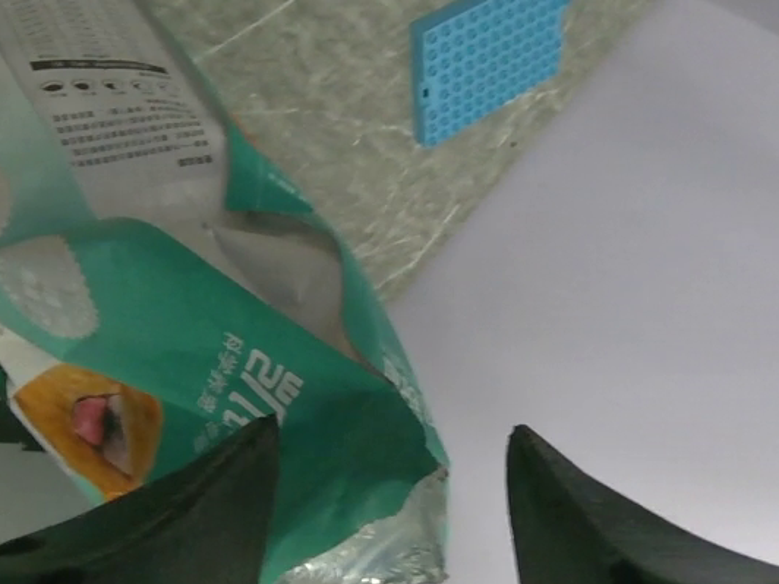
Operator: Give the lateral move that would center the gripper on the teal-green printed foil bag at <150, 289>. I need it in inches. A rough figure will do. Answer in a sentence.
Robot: Measured left/right from the fingertips, the teal-green printed foil bag sits 3 inches to the left.
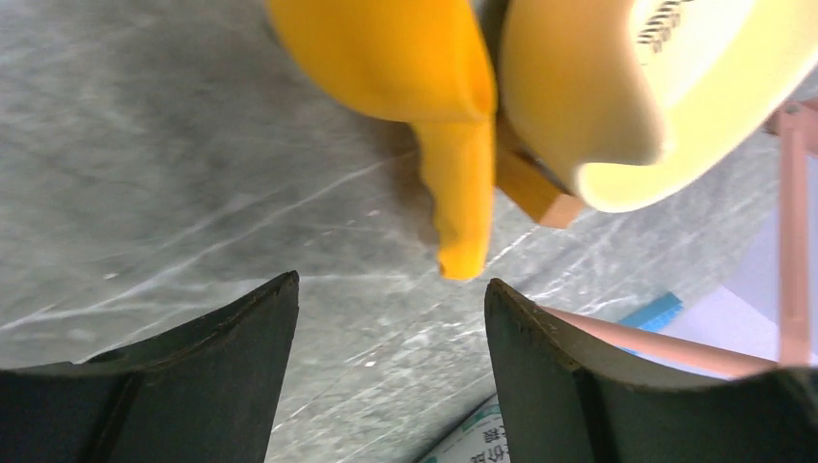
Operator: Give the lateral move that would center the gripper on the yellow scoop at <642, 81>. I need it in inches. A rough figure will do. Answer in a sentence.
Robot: Measured left/right from the fingertips, the yellow scoop at <642, 81> sits 2 inches to the right.
